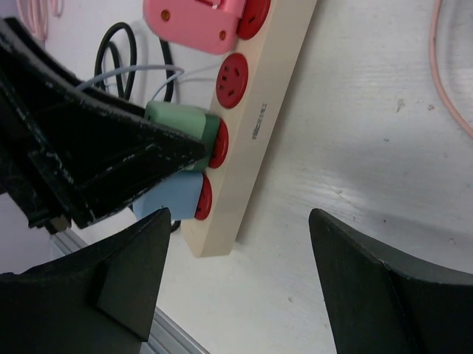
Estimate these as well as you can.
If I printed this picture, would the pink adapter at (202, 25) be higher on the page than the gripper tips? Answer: Yes
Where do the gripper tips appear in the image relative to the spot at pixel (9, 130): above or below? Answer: Below
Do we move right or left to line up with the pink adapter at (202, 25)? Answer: Left
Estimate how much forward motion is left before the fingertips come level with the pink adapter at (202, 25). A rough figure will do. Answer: 9 cm
